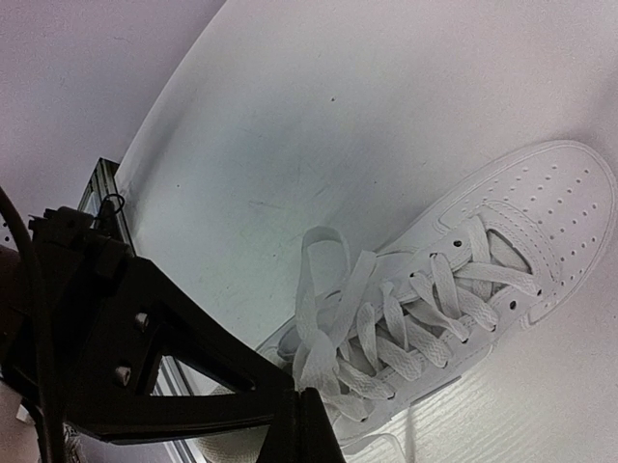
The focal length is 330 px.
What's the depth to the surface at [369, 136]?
25.9 cm, roughly.
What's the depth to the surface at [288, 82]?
32.5 cm, roughly.
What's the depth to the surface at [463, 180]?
20.8 cm, roughly.
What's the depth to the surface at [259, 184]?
32.3 cm, roughly.
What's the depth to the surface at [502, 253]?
13.0 cm, roughly.
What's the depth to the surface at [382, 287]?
14.2 cm, roughly.
